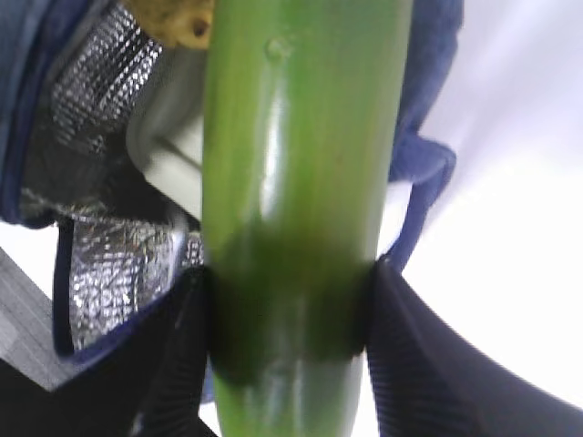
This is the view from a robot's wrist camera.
### camera to the cucumber @ (x=296, y=182) distance pls
9.6 cm

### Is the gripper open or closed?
Closed around a green object

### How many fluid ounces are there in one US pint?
There are 16 US fluid ounces in one US pint.

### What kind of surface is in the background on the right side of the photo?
It is a plain, smooth white surface.

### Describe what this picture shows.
A dark gripper holds a long, shiny green object that looks like a cucumber above an open bag with a silvery lining and dark blue trim, on a white surface.

